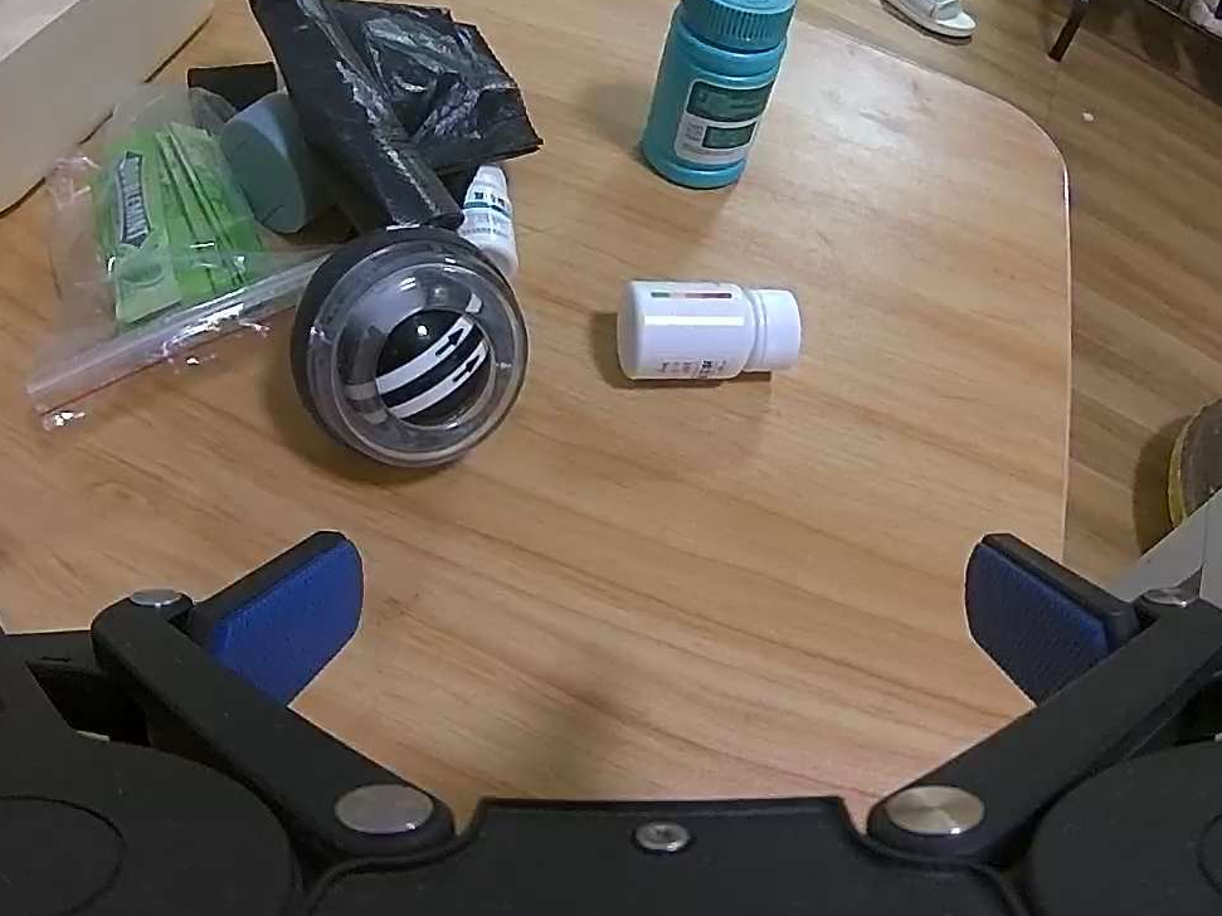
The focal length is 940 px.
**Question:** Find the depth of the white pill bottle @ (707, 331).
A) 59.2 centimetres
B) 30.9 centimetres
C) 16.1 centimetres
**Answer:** B

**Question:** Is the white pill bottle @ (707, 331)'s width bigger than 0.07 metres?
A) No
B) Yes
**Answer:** A

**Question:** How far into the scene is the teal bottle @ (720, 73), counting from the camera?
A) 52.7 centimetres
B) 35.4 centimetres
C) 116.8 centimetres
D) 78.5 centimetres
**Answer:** B

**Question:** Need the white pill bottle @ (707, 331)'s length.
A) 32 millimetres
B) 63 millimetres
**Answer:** B

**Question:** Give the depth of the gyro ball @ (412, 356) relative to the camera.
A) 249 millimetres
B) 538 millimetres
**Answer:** A

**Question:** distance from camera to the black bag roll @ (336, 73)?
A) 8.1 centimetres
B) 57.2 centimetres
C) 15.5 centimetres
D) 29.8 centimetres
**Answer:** D

